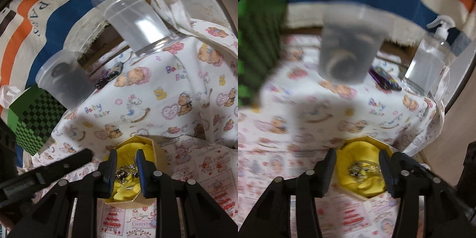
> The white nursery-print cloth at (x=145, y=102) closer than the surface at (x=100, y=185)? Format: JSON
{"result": false}
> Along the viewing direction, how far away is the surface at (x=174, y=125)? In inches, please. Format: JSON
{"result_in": 6.6}
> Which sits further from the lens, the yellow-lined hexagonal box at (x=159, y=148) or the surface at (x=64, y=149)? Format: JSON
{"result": "surface at (x=64, y=149)"}
